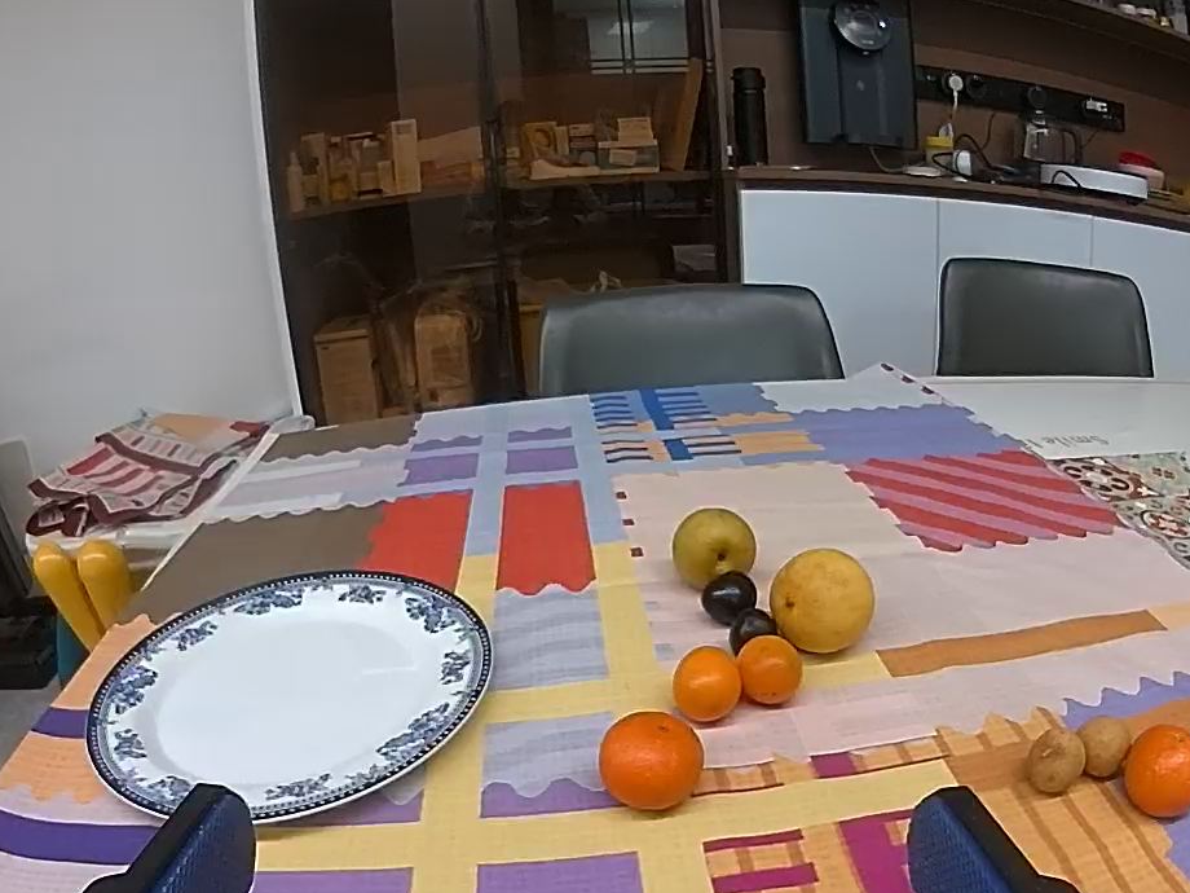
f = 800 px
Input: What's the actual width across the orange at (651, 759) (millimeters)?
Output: 39 millimeters
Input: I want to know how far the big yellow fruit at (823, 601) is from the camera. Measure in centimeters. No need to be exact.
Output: 36 centimeters
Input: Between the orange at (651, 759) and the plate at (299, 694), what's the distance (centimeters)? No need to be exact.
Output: 19 centimeters
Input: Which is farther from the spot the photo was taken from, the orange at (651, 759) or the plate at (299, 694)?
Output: the plate
